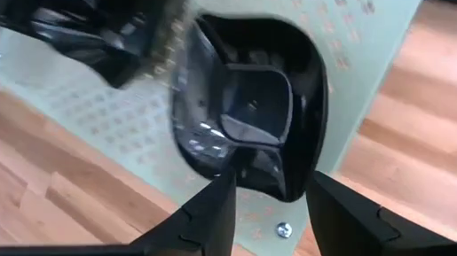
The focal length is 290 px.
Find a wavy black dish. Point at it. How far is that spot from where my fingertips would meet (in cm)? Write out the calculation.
Where the fingertips would meet: pixel (276, 181), depth ≈ 10.9 cm
Wavy black dish: pixel (251, 82), depth ≈ 15.3 cm
Forward = object depth - fingertip depth = 15.3 - 10.9 = 4.4 cm
Right of the fingertips ≈ -0.9 cm
Down from the fingertips ≈ -4.5 cm
Straight-line distance = √(forward² + right² + down²) = √(4.4² + (-0.9)² + (-4.5)²) = 6.4 cm
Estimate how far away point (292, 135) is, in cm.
14.8
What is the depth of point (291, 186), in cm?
14.5
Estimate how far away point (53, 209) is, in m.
0.408
